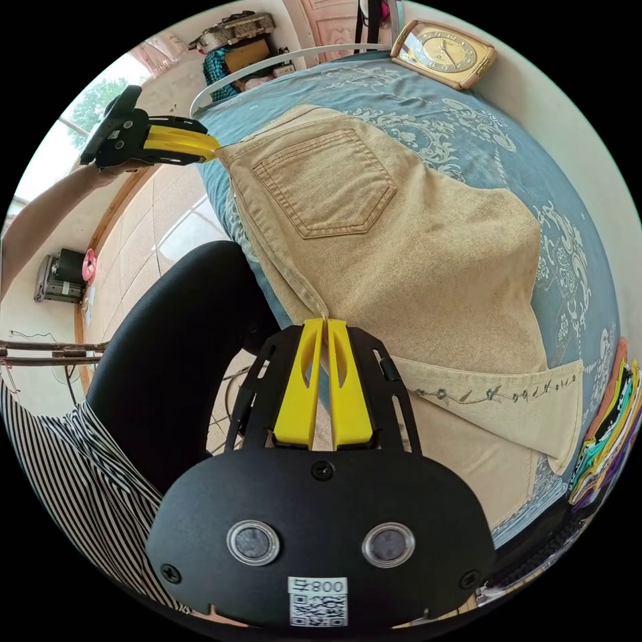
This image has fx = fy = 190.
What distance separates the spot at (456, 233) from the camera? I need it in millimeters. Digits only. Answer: 174
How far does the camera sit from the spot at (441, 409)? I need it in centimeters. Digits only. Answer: 19.2
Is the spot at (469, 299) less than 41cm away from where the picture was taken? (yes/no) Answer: yes
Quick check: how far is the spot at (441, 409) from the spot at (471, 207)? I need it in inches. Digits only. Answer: 10.3
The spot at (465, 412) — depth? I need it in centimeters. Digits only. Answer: 18.2
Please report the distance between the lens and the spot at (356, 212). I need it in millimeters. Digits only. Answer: 205
